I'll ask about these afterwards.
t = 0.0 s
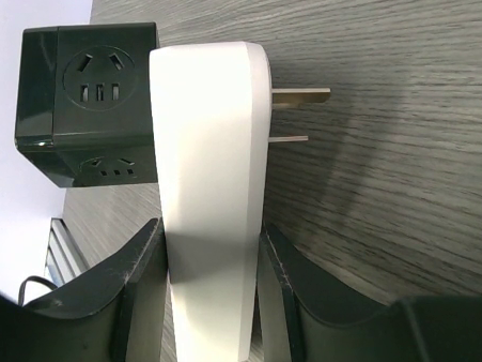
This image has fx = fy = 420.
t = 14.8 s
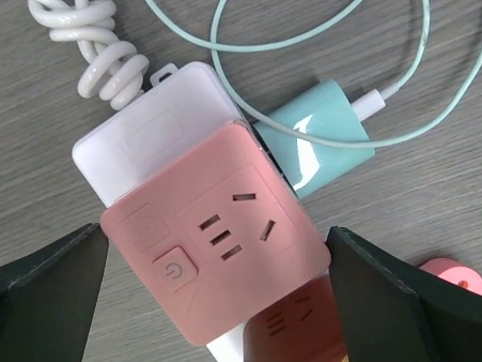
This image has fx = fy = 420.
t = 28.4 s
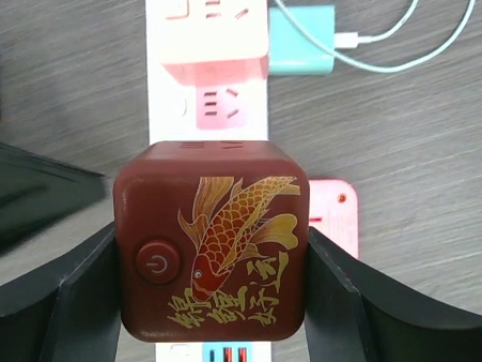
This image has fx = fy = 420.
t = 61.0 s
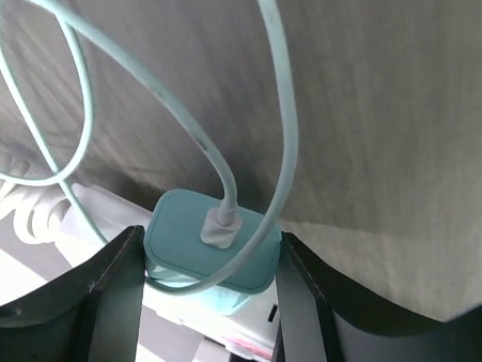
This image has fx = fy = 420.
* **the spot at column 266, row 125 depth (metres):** 0.121
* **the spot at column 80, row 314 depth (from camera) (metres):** 0.073
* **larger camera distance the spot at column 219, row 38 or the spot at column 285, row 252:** spot at column 285, row 252
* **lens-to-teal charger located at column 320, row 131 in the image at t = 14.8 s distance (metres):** 0.194
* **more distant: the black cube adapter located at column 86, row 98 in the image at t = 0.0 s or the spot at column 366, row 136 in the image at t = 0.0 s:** black cube adapter located at column 86, row 98 in the image at t = 0.0 s
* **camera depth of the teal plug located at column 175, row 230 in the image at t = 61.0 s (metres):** 0.128
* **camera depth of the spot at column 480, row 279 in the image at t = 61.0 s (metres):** 0.143
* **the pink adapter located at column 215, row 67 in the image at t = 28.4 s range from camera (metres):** 0.222
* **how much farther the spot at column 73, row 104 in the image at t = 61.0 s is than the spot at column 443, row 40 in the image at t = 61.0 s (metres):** 0.075
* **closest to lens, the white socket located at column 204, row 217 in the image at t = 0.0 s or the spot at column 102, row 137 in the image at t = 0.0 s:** white socket located at column 204, row 217 in the image at t = 0.0 s
